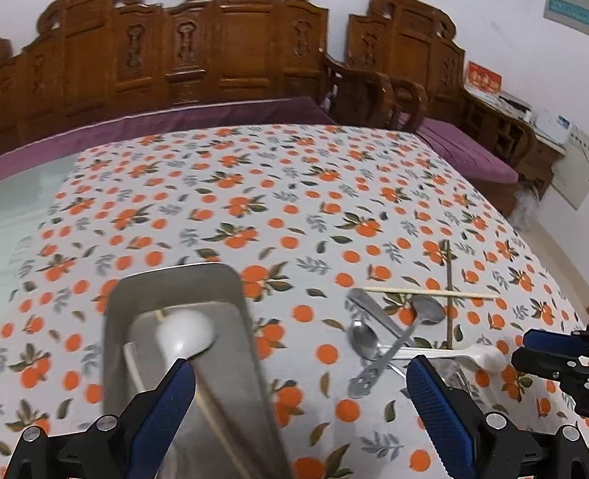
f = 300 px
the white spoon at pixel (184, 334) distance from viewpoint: 23.0 cm
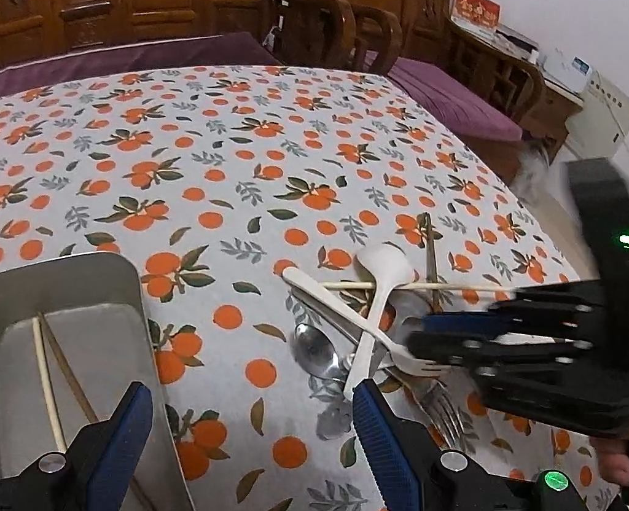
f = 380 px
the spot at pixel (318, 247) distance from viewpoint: 33.6 cm
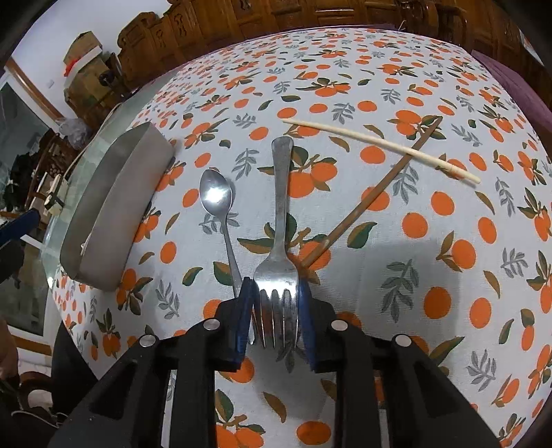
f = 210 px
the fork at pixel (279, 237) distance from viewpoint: 14.3 cm
